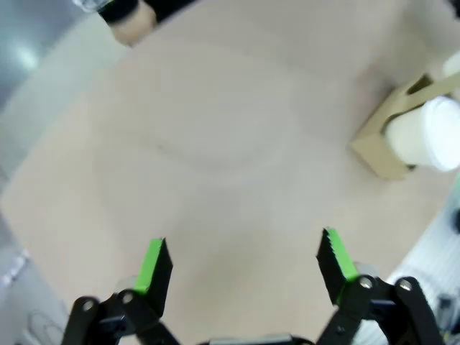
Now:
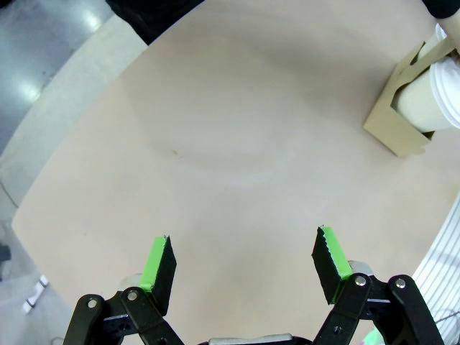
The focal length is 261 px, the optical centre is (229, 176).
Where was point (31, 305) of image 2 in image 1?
[13, 278]
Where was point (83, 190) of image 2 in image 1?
[70, 175]
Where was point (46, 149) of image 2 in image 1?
[37, 122]
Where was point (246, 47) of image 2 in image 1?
[244, 49]
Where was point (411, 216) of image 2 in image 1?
[385, 234]
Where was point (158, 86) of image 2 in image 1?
[152, 80]
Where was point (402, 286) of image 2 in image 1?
on the gripper
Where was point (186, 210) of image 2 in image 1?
[167, 205]
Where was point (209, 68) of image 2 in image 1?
[204, 67]
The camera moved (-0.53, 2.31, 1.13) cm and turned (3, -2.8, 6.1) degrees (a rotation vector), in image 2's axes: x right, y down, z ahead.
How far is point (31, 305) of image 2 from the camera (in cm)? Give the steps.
In image 1: (13, 278)
Lens distortion: too large to triangulate
Estimated depth ≈ 123.7 cm
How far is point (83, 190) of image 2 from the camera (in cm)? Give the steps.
In image 1: (70, 175)
Lens distortion: too large to triangulate
Estimated depth ≈ 37.7 cm
